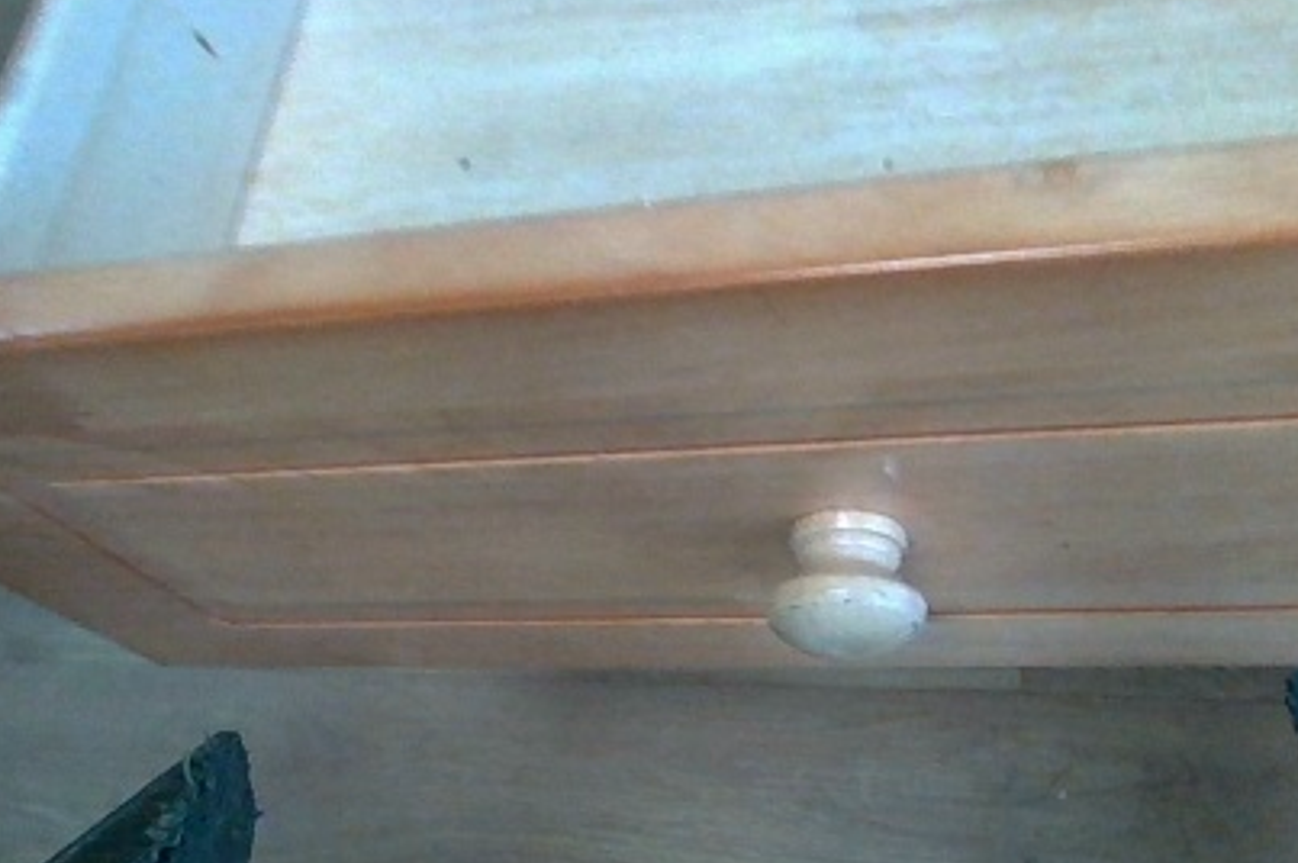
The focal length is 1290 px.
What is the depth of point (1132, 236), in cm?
13.6
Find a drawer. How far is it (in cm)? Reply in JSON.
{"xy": [574, 133], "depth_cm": 31.6}
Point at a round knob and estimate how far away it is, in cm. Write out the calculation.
Pixel: (845, 606)
Opposite edges: (848, 513), (848, 658)
Span in pixels = 658 − 513 = 145 px
Real span ≈ 2.2 cm
Depth = focal length × real span / span in pixels = 1290 × 2.2 / 145 = 19.6 cm
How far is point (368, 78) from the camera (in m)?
0.343
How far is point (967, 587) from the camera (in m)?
0.221
